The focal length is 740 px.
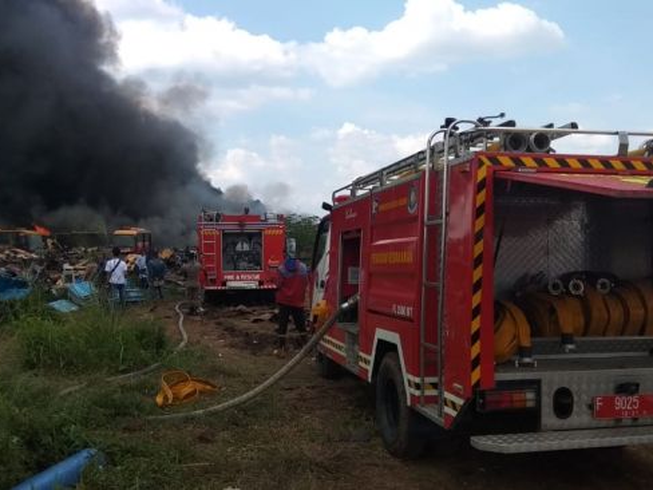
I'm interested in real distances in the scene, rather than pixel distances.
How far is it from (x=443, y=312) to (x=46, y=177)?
42.8 metres

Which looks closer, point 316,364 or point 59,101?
point 316,364

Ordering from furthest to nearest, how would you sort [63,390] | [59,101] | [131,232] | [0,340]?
[59,101], [131,232], [0,340], [63,390]

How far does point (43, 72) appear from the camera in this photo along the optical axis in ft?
133

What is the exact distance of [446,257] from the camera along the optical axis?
4.91 metres

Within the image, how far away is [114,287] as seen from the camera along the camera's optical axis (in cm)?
1733

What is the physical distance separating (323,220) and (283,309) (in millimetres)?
2549

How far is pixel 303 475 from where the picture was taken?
17.3ft

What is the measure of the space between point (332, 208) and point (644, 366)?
4.26 meters

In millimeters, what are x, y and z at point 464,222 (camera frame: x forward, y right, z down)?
(4666, 880, -140)

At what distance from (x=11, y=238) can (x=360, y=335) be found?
29654 mm

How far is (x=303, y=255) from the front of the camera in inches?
1209

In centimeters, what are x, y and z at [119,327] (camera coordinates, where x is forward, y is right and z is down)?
(943, -263, 105)

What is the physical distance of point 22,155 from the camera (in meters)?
41.4

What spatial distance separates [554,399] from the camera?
471cm

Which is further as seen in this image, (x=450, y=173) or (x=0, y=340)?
(x=0, y=340)

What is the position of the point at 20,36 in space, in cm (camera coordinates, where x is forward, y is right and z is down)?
(3976, -1633, -1112)

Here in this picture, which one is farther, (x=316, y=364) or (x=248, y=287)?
(x=248, y=287)

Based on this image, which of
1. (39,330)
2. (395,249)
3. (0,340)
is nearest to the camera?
(395,249)

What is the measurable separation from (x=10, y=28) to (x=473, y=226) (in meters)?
40.9

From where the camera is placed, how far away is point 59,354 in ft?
28.8

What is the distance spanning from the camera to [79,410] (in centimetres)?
604

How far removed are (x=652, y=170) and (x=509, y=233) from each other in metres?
1.22
